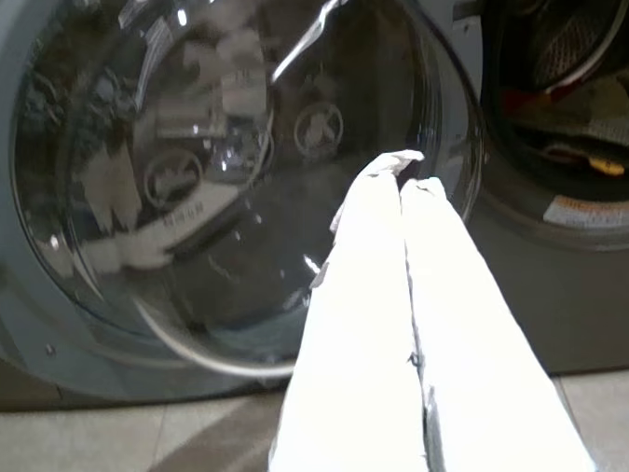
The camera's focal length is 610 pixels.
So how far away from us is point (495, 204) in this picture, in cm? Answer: 82.6cm
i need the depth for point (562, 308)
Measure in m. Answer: 0.940m
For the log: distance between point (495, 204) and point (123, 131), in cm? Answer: 52.6cm
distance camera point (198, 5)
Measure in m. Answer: 0.450m
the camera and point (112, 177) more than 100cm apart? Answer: no
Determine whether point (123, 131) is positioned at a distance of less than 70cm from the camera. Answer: yes
